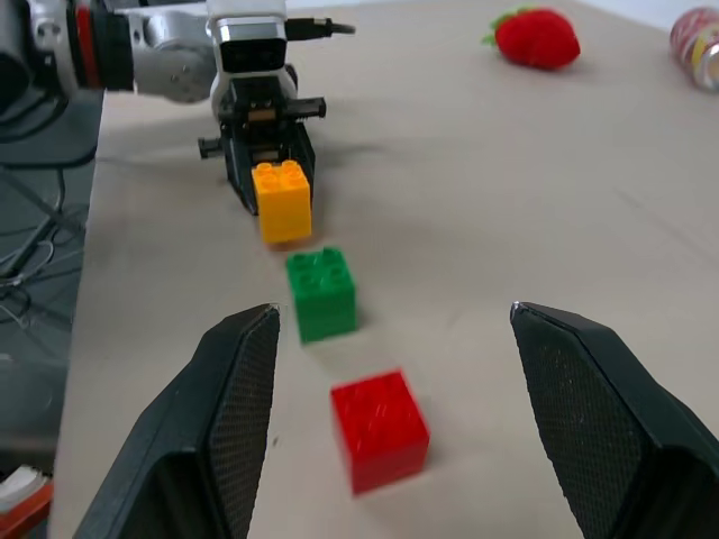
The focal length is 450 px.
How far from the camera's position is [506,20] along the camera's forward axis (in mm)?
513

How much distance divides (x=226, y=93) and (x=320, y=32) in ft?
0.28

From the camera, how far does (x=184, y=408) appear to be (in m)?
0.06

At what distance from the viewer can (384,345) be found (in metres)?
0.23

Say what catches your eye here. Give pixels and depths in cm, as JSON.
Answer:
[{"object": "red cube", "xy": [379, 427], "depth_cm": 16.9}]

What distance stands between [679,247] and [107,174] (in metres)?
0.43

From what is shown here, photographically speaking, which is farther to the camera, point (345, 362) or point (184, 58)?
point (184, 58)

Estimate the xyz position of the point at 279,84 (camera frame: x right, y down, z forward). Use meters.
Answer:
(-0.053, -0.131, 0.312)

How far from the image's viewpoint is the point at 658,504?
0.199 ft

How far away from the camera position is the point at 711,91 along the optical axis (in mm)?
481

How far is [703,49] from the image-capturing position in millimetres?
468

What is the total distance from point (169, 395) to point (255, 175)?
22.7cm

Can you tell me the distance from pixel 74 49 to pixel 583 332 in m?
0.36

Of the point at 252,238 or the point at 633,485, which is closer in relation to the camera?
the point at 633,485

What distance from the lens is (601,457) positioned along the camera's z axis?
0.07 metres

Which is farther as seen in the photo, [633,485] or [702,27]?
[702,27]

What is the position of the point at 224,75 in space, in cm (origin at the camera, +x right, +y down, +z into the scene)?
(-8.7, -13.1, 29.7)

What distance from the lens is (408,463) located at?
0.18m
